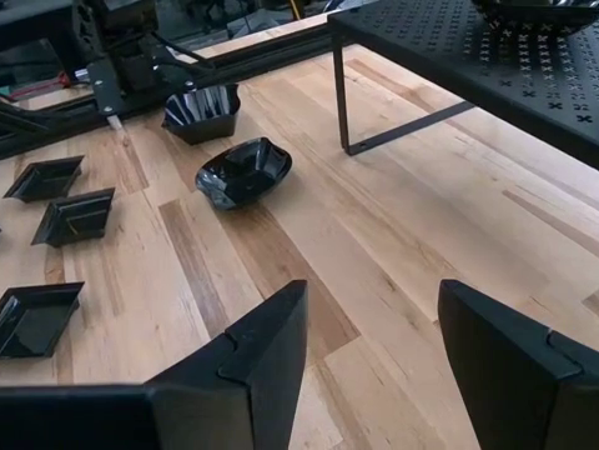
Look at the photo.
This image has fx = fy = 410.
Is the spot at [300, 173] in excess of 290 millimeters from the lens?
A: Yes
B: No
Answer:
A
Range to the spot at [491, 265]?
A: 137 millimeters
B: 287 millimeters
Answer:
B
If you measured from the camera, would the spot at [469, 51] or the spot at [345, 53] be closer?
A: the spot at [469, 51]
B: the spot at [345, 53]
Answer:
A
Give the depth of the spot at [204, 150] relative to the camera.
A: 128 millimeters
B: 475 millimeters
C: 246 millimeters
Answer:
B
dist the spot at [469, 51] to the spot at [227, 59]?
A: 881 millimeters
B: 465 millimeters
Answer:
B
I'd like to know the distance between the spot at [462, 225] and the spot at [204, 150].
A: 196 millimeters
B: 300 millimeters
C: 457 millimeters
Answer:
B
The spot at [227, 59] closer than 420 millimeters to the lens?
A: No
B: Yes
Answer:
A
